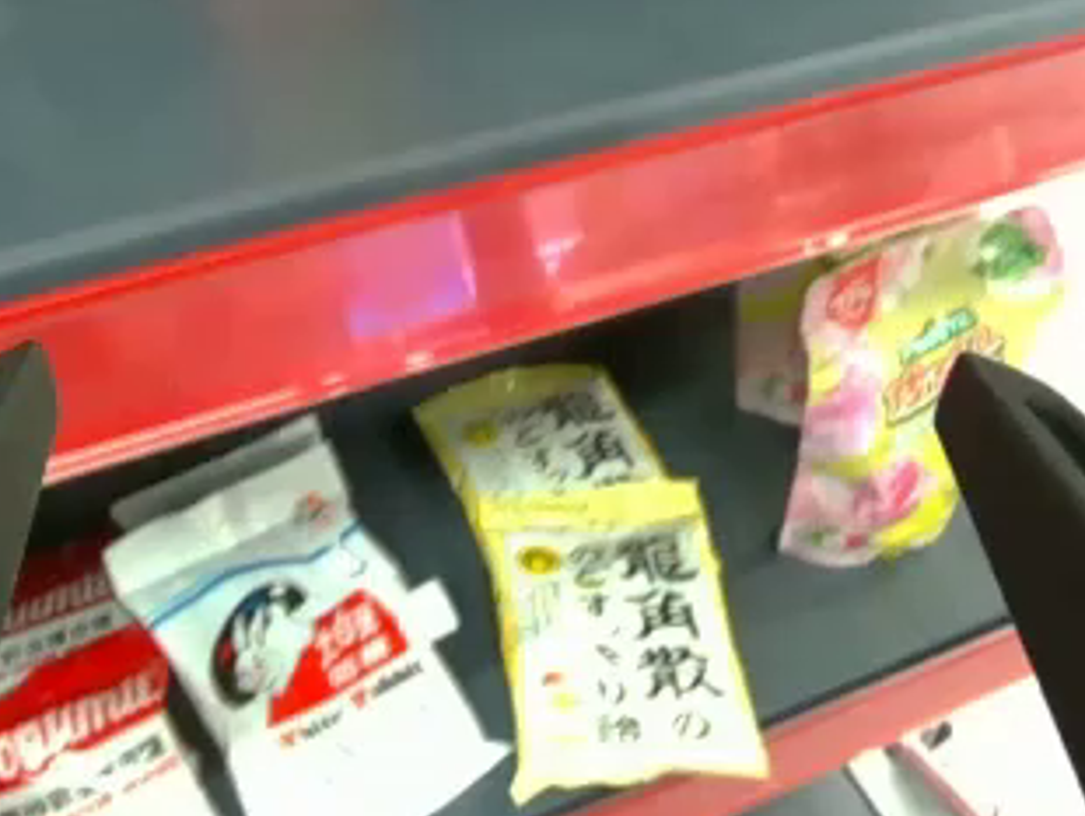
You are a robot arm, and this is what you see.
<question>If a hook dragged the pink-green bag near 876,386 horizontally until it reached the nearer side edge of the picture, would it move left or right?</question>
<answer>right</answer>
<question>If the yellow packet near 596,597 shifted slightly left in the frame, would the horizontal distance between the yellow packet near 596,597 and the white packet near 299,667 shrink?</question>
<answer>yes</answer>
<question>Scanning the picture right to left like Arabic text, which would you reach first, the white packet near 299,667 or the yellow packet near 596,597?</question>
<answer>the yellow packet</answer>
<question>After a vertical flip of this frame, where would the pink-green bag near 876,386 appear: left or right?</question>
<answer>right</answer>
